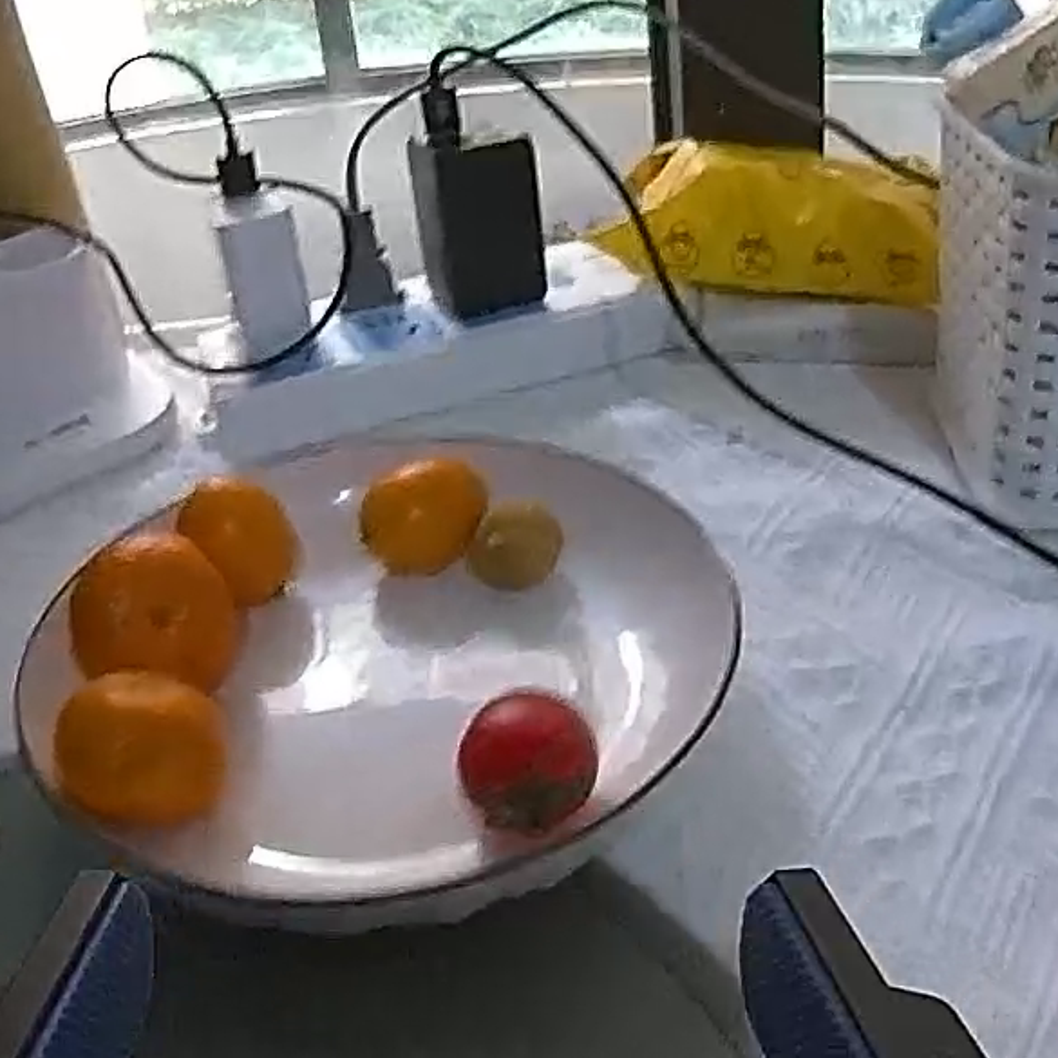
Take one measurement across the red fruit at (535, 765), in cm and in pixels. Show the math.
True size ≈ 3.0 cm
Endpoints: (454, 765), (599, 765)
Size in pixels = 599 − 454 = 145 px
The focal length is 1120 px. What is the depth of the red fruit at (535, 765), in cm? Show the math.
Distance = focal length × true size ÷ size in pixels = 1120 × 3.0 ÷ 145 = 23.2 cm
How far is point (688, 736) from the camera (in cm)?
22.1
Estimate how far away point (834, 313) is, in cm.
39.0
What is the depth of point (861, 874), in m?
0.226
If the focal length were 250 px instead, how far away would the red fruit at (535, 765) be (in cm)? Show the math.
Distance = focal length × true size ÷ size in pixels = 250 × 3.0 ÷ 145 = 5.2 cm
